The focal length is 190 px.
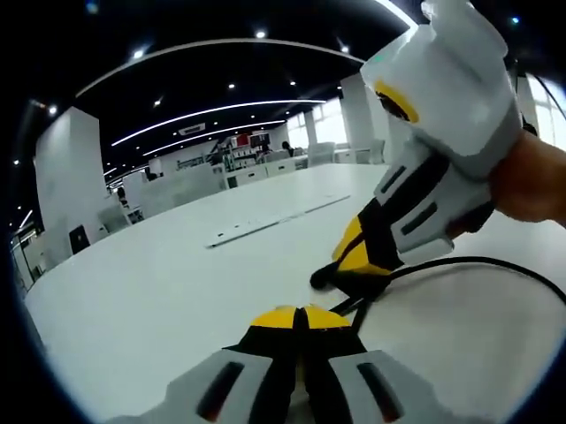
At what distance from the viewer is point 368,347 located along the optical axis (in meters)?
0.087

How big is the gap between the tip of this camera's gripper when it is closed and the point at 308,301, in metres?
0.023

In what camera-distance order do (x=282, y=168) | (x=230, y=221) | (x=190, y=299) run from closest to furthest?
(x=190, y=299), (x=230, y=221), (x=282, y=168)

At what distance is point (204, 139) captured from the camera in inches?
192.45

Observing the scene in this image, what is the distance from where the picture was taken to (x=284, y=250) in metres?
0.219

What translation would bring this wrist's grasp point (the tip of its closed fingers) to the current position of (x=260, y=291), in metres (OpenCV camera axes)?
(-0.030, 0.016, 0.032)

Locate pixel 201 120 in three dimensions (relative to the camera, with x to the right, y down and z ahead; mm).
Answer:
(-2824, -2881, 4449)

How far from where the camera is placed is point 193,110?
143.21 inches

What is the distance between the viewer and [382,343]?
86mm

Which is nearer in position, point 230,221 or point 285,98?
point 230,221

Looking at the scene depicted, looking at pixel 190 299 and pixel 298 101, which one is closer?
pixel 190 299

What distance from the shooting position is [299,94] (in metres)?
4.508

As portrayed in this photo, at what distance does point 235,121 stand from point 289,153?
2.624 meters

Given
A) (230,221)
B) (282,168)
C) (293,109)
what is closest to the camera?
(230,221)

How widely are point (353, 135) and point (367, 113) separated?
69.5cm

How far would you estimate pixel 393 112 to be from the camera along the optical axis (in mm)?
70

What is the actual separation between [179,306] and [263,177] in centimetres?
214.1

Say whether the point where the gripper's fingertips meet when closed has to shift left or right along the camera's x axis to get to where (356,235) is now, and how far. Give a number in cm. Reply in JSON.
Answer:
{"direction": "right", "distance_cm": 4.8}

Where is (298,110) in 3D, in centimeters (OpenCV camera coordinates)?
(5.6, -341.5, 525.9)

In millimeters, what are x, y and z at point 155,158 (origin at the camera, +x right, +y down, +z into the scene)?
(-4541, -1909, 4495)

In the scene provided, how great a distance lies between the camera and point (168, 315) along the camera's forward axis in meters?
0.129

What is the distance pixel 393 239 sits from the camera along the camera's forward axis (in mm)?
103

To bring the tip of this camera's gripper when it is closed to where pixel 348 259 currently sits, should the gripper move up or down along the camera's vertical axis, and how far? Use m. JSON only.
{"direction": "up", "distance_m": 0.020}

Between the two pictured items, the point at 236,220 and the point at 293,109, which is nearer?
the point at 236,220

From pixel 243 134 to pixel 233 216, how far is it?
17.962ft

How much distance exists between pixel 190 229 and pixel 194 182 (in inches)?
23.71

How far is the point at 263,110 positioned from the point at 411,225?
6128mm
